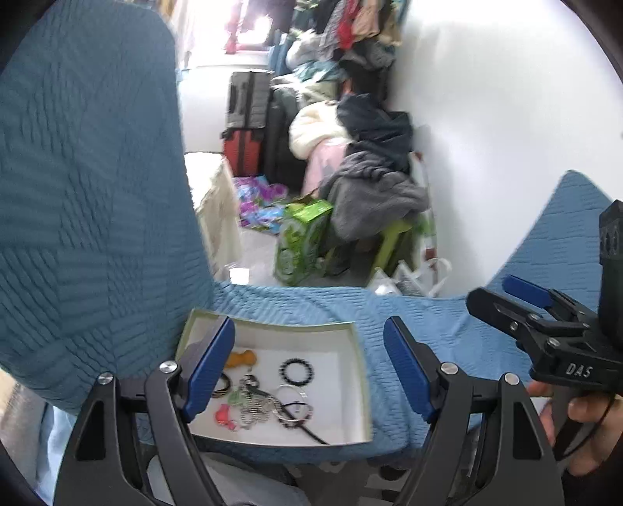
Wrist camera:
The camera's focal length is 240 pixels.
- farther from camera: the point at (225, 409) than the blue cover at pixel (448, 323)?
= Nope
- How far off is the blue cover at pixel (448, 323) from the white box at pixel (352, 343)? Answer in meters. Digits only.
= 0.339
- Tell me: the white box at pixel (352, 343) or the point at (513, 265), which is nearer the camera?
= white box at pixel (352, 343)
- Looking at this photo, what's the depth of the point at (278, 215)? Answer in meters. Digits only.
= 1.316
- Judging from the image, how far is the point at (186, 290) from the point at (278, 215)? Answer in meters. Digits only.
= 1.024
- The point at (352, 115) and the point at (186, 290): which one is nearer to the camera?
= point at (186, 290)
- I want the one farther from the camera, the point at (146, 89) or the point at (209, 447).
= point at (209, 447)
